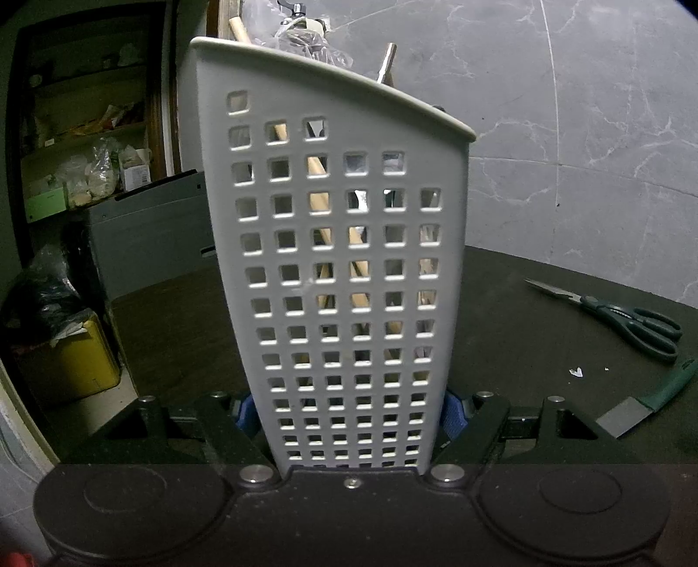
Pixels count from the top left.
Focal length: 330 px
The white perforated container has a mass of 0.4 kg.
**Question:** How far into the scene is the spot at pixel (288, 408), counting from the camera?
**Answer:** roughly 9.3 centimeters

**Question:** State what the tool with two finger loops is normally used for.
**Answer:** Cutting things

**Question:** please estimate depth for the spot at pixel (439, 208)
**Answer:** roughly 7.0 centimeters

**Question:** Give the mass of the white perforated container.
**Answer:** 0.4 kg

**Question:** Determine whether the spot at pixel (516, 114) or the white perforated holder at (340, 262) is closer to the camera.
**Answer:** the white perforated holder at (340, 262)

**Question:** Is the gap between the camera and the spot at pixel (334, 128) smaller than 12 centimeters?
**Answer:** yep

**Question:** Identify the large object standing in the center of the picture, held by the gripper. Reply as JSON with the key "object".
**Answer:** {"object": "perforated plastic basket"}

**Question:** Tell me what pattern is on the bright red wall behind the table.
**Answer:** The wall is grey, with marble-like veins.

